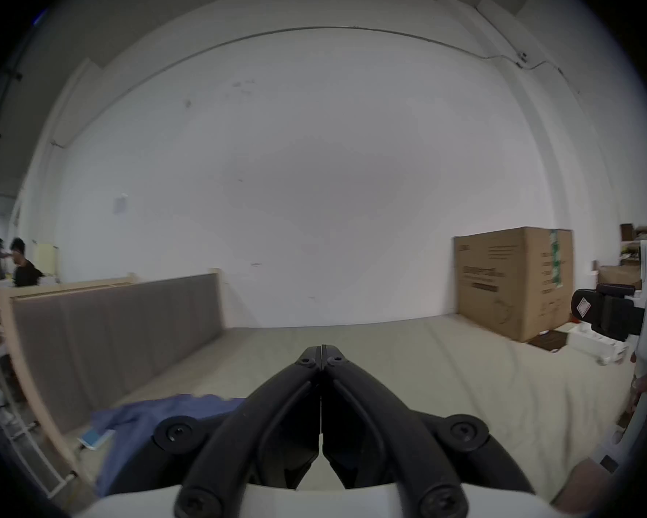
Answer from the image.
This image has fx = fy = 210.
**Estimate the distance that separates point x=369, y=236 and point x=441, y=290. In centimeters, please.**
approx 58.6 centimeters

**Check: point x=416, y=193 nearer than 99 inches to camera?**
Yes.

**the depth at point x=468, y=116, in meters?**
About 1.169 meters.

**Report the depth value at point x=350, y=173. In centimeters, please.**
About 120.6 centimeters from the camera.

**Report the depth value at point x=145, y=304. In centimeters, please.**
That's 56.6 centimeters.

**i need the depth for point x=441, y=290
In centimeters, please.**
About 119.1 centimeters.

